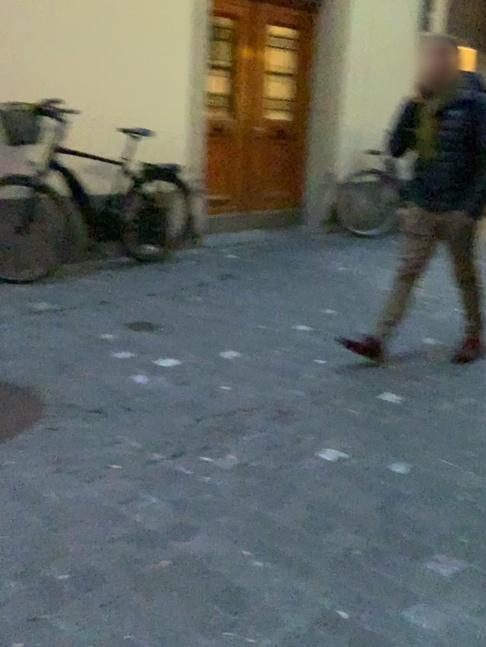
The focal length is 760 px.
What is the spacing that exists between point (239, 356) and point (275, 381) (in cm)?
38

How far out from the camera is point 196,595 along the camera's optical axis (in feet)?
6.74

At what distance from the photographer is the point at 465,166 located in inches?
147

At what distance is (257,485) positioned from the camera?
265 cm

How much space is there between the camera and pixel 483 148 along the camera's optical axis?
3747 mm

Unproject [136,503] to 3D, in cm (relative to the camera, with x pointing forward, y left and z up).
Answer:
(253, 34, -58)

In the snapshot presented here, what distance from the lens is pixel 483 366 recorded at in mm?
3922

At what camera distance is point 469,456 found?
114 inches

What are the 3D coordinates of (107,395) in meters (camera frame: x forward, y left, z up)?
(3.41, 0.59, -0.32)

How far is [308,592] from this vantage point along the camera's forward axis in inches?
81.4

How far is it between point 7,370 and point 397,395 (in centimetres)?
182

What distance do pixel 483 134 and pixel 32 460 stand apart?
8.46ft

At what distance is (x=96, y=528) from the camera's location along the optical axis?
2383mm

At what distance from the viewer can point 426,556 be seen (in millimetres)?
2227

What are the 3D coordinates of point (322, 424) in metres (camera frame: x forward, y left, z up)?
(3.17, -0.33, -0.42)

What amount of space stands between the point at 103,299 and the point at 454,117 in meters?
2.41
